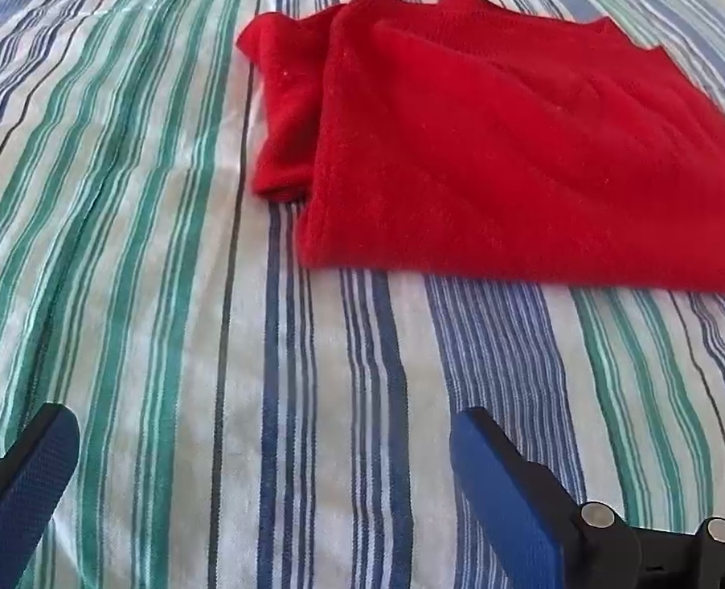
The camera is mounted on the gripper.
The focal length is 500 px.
the point at 239,588 observed depth (metres) = 0.12
depth at the point at 233,108 (metres) = 0.23
the point at 619,109 z-depth (metres) = 0.27
the point at 411,585 camera depth (metres) = 0.13
camera proximity the point at 81,175 vs the point at 48,262 = point at 48,262
